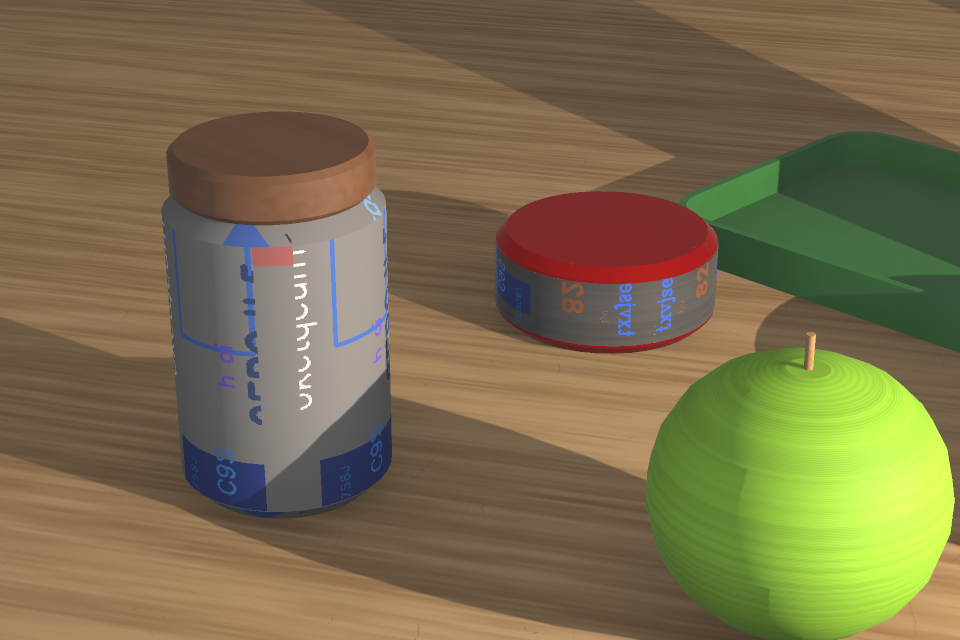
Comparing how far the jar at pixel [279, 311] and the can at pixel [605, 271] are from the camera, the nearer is the jar.
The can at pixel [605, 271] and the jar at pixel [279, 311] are 16.5 centimetres apart.
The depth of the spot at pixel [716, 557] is 47.3 centimetres.
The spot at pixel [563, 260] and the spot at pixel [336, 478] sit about 14.6 centimetres from each other.
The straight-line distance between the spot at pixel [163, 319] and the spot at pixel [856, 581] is 32.6 centimetres.
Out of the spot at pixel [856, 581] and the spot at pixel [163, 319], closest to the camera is the spot at pixel [856, 581].
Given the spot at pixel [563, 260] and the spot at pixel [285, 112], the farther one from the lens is the spot at pixel [563, 260].
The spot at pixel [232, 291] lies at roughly 52.7 centimetres from the camera.
